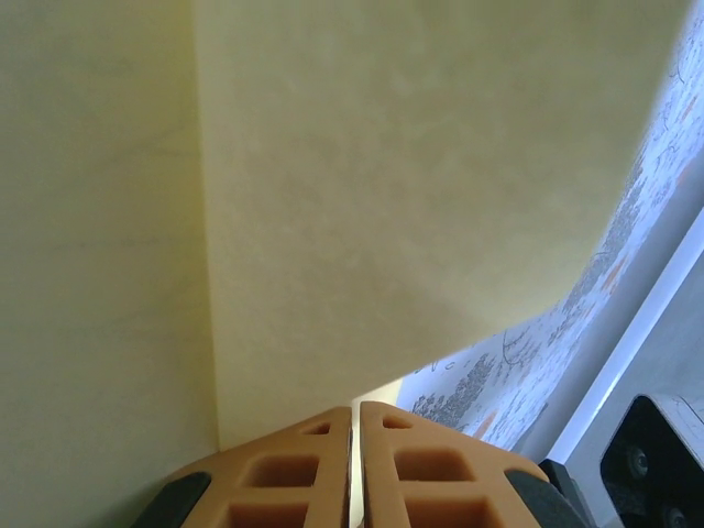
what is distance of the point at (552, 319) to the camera 0.275 m.
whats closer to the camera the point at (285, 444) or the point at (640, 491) The point at (285, 444).
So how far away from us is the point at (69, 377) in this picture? 0.045 m.
